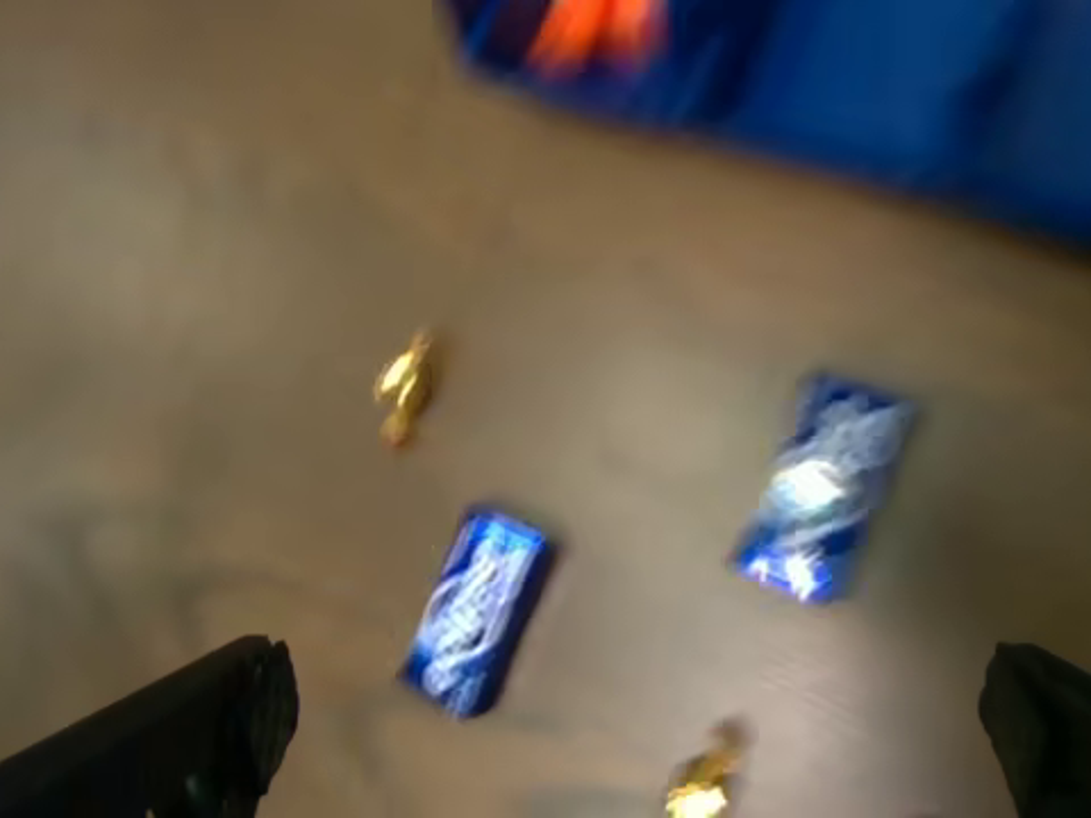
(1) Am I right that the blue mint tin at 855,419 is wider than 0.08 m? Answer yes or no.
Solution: No.
